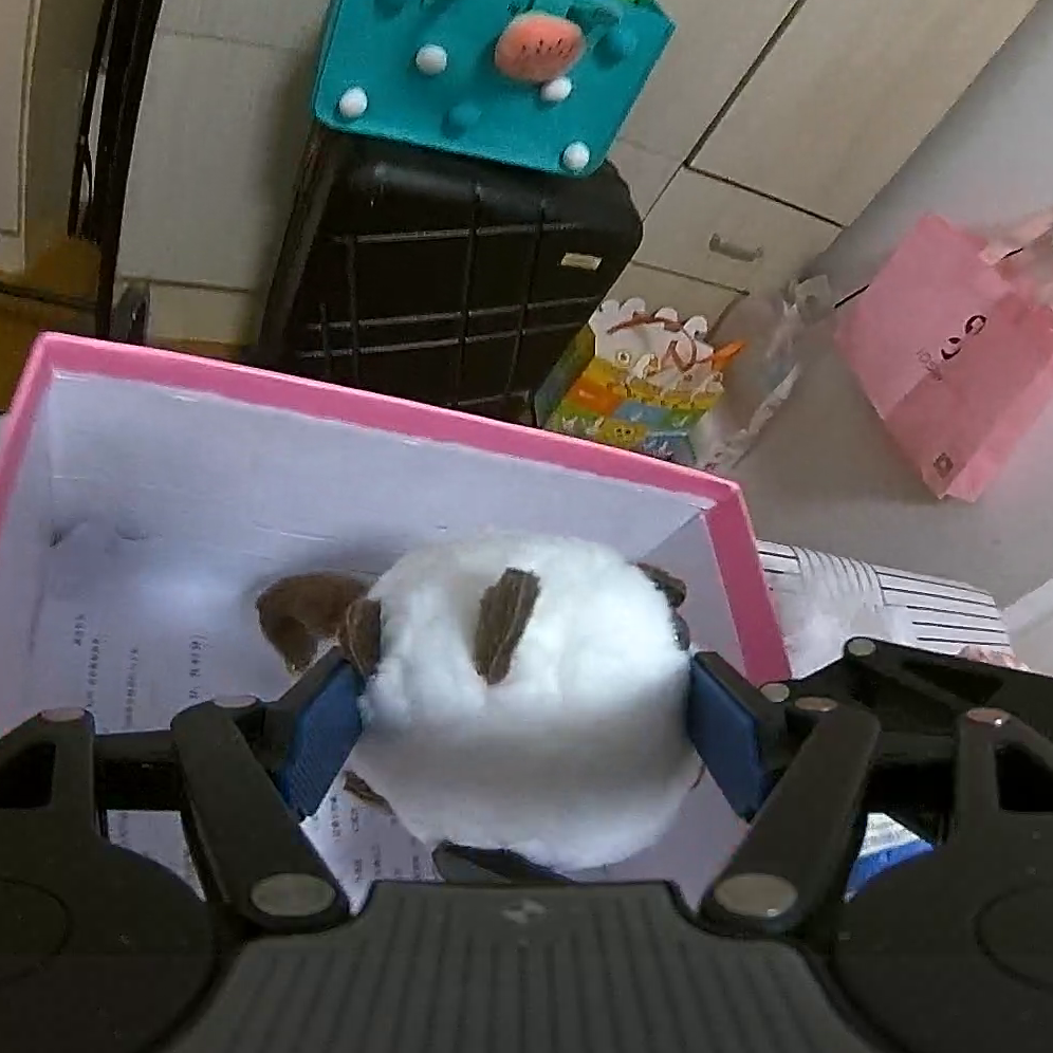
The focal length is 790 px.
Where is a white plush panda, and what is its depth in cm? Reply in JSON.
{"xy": [524, 667], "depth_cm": 13.3}
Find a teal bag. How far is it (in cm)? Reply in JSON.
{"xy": [478, 37], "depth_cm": 59.7}
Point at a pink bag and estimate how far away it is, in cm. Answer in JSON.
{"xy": [960, 347], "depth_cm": 87.3}
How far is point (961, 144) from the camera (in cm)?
96.0
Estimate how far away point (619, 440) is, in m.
1.289
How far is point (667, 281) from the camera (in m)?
1.198
